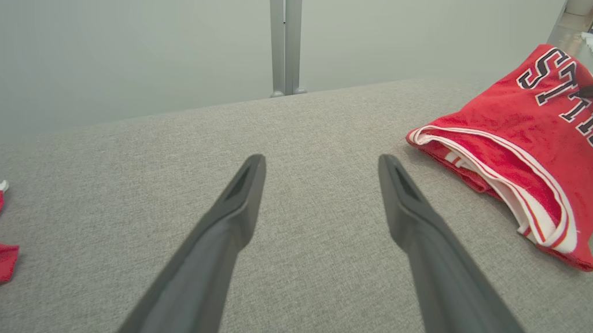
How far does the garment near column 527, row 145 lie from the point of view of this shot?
268 millimetres.

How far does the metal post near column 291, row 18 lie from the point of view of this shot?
653 millimetres.

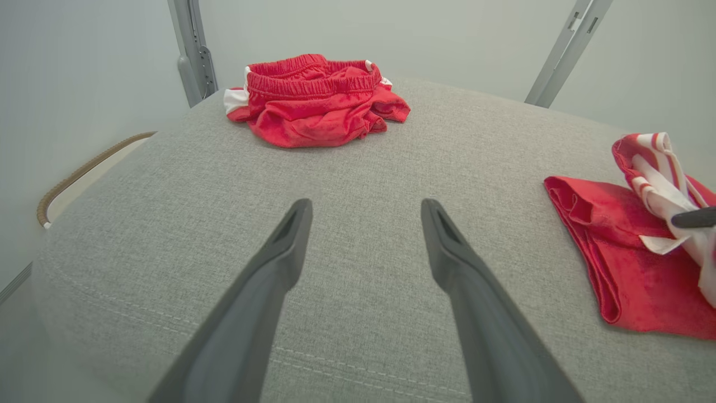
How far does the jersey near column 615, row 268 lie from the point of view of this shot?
209 millimetres.

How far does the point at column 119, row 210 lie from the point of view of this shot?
218 millimetres.

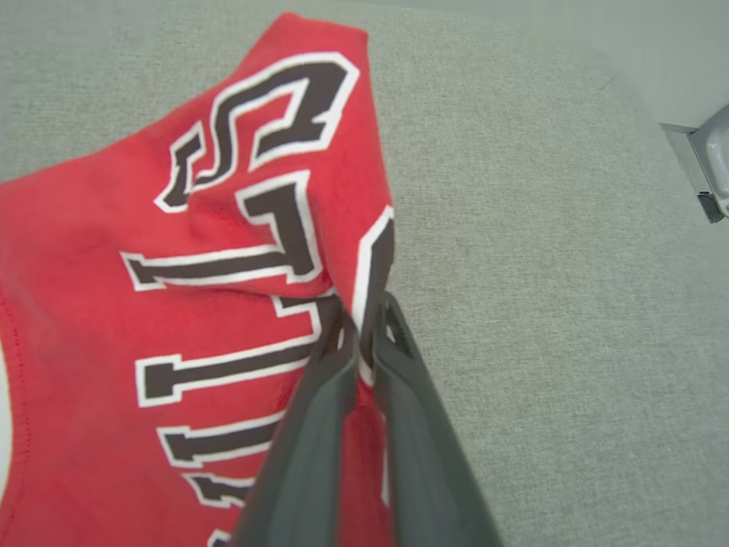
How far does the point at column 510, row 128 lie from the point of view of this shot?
253 millimetres.

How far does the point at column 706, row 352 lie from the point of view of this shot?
215 millimetres.

